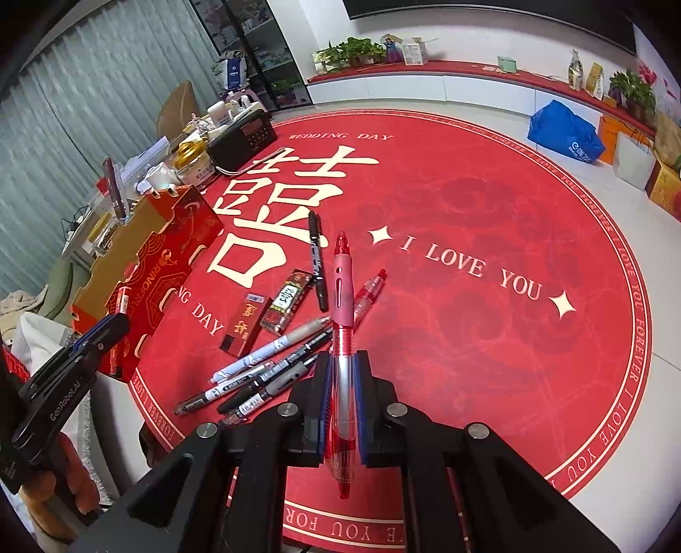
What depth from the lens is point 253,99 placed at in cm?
183.7

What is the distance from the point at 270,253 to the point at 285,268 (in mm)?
39

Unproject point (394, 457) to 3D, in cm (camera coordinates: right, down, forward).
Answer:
(1.5, 4.8, 6.3)

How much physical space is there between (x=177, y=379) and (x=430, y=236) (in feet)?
1.037

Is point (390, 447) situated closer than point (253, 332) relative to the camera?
Yes

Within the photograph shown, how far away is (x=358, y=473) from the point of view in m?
0.155

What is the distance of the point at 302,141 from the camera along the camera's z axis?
0.470m

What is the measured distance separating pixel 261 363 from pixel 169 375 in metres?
0.140

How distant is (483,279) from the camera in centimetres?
20.7

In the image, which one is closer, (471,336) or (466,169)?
(471,336)

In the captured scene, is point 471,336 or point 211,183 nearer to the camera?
point 471,336

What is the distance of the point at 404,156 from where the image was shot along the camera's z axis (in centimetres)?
33.7

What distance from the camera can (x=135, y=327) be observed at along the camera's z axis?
0.271 m

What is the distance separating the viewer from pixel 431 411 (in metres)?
0.166

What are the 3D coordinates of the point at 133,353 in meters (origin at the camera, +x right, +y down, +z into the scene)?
(-0.291, 0.086, 0.272)

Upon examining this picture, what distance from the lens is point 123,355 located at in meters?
0.257

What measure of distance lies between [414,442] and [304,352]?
0.522 feet
